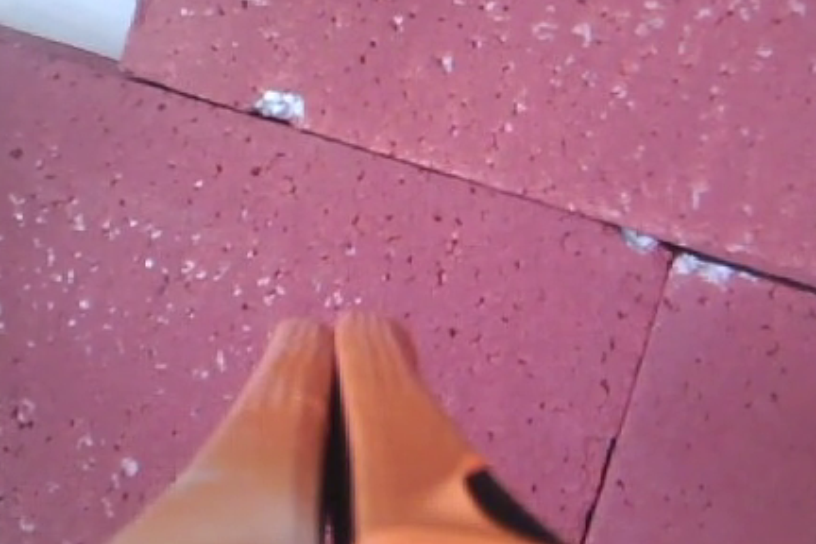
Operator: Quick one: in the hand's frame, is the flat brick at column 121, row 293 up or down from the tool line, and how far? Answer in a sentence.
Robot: In the gripper frame, the vertical correction needed to align with the flat brick at column 121, row 293 is 3.6 cm down.
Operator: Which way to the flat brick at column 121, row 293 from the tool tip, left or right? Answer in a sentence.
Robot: Relative to the end effector, the flat brick at column 121, row 293 falls on the left.
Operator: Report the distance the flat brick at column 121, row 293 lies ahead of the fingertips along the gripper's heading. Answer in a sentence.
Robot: Along the tool axis, the flat brick at column 121, row 293 sits beyond the tool tip by 8.8 cm.
